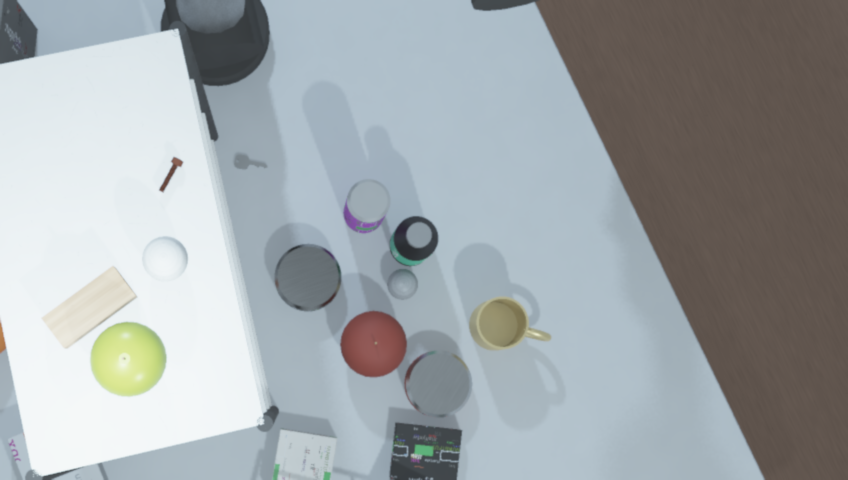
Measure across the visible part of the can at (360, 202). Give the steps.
Physical span ≈ 5.2 cm
Opposite edges: (347, 196), (385, 215)
Apparent span = √((385 - 347)² + (215 - 196)²) = 42 px
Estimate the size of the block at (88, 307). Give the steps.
Physical span ≈ 7.6 cm
Opposite edges: (53, 334), (125, 281)
Apparent span = √((125 - 53)² + (334 - 281)²) = 89 px
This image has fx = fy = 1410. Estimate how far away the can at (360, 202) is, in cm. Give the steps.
Distance = focal length · physical span / apparent span = 1410 · 5.2 / 42 = 174.6 cm
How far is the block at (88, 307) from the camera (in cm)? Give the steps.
Distance = focal length · physical span / apparent span = 1410 · 7.6 / 89 = 120.4 cm
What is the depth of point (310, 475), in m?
1.77
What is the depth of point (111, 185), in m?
1.26
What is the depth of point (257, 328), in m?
1.81
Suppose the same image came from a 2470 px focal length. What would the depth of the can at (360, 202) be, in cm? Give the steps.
Distance = focal length · physical span / apparent span = 2470 · 5.2 / 42 = 305.8 cm
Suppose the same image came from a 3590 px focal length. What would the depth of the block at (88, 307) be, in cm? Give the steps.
Distance = focal length · physical span / apparent span = 3590 · 7.6 / 89 = 306.6 cm
